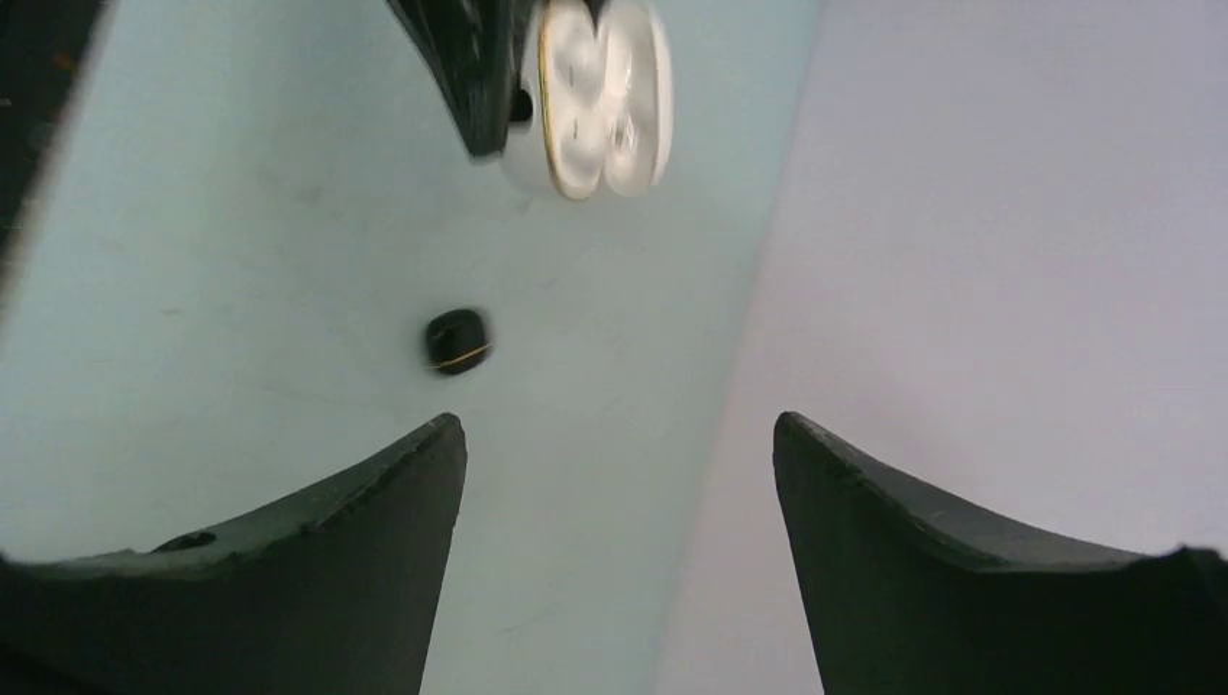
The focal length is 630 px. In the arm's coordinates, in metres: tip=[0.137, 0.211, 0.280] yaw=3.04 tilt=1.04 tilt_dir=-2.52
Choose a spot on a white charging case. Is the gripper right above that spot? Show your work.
White charging case: pixel (590, 136)
Where the gripper would land: (193, 296)
Gap right in the image ≈ 0.027 m
Gap up in the image ≈ 0.068 m
Image right, in the arm's axes = (cos(yaw), sin(yaw)) = (cos(3.04), sin(3.04)) = (-0.995, 0.101)
Image up, in the arm's axes = (-sin(yaw), cos(yaw)) = (-0.101, -0.995)
Move = gap right × image right + gap up × image up = 0.027 × (-0.995, 0.101) + 0.068 × (-0.101, -0.995) = (-0.034, -0.065) m
New position = tip + move = (0.137, 0.211) + (-0.034, -0.065) = (0.103, 0.146) m
Distance to move = √((-0.034)² + (-0.065)²) = 0.073 m
Lined up (within 0.02 m)? 0.073 ≥ 0.02, so no
